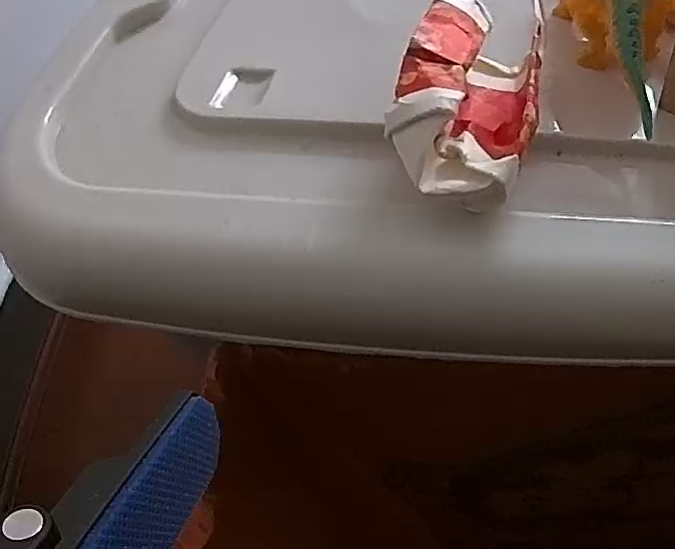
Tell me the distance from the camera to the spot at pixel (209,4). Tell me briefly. Close to 10.4 in.
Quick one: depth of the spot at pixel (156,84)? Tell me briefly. 9.1 in, roughly.
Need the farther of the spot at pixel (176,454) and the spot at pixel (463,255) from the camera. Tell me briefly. The spot at pixel (463,255) is the more distant one.
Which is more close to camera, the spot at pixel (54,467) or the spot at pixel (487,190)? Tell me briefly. Closer: the spot at pixel (487,190)
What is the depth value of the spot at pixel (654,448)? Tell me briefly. It's 9.9 in away.
